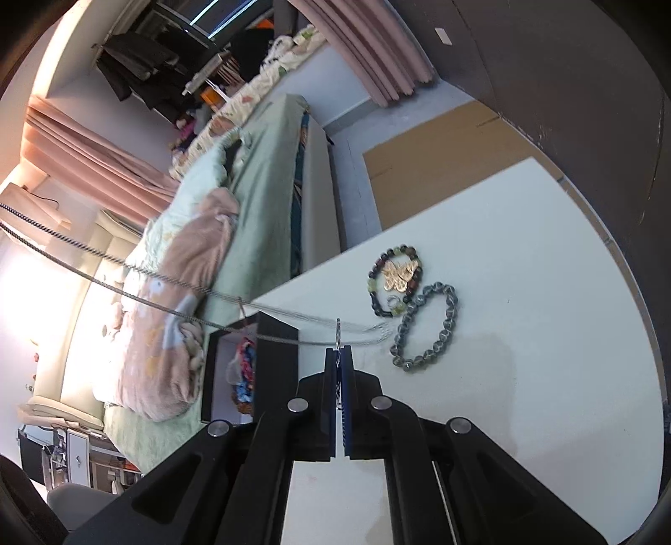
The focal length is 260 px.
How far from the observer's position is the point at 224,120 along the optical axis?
1351 millimetres

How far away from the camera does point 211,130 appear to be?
139.3 cm

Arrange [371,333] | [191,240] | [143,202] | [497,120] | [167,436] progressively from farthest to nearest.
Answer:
[143,202] → [497,120] → [191,240] → [167,436] → [371,333]

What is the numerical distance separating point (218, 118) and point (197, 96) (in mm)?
907

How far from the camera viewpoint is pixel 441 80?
1124 millimetres

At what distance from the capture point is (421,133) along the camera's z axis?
1.018 m

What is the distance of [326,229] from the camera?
80.6 centimetres

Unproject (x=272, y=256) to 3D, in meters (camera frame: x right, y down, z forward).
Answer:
(-0.133, -0.064, 0.531)

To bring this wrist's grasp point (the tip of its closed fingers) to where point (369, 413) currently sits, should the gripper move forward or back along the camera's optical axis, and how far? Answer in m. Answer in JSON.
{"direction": "back", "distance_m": 0.054}

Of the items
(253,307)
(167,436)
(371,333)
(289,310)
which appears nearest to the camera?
(371,333)

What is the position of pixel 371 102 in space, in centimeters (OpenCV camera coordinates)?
(23.1, -118.0, 133.5)

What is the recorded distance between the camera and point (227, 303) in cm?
44.3

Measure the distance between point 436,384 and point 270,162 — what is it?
2.448ft

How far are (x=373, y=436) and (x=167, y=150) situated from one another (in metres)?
2.629

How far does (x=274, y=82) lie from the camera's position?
1.182 meters

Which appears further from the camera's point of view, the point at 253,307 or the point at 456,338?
the point at 253,307

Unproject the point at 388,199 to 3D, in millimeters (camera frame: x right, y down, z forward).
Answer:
(207, -345, 964)

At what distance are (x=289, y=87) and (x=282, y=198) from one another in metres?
1.147

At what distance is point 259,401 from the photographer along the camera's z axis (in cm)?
21.0

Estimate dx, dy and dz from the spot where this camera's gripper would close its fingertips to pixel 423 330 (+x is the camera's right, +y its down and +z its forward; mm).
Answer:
(72, 0, 77)

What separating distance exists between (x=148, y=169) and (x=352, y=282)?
7.083ft

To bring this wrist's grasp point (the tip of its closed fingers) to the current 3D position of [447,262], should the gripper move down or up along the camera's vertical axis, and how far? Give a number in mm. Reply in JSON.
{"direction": "up", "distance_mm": 59}

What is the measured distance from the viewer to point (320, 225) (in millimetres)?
787

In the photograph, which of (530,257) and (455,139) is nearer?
(530,257)

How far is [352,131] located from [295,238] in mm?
1168

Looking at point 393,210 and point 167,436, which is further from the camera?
point 393,210

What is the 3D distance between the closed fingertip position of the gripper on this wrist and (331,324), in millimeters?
142
